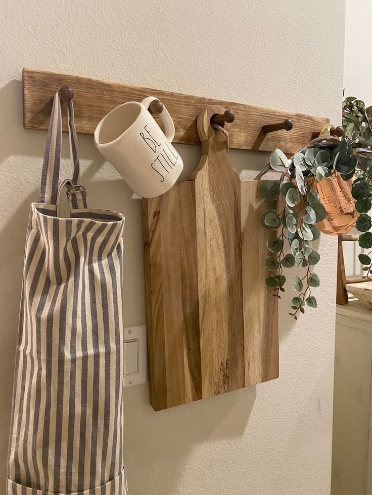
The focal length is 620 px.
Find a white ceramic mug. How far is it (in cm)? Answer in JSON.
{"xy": [140, 148], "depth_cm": 93.0}
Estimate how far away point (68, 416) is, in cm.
90.3
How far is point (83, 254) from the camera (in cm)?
92.0
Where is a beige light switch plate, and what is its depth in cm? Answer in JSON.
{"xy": [135, 355], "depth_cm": 107.4}
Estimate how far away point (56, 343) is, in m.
0.90
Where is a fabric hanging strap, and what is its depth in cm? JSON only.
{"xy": [55, 160], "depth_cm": 91.3}
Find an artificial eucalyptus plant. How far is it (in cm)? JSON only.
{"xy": [299, 214], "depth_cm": 118.6}
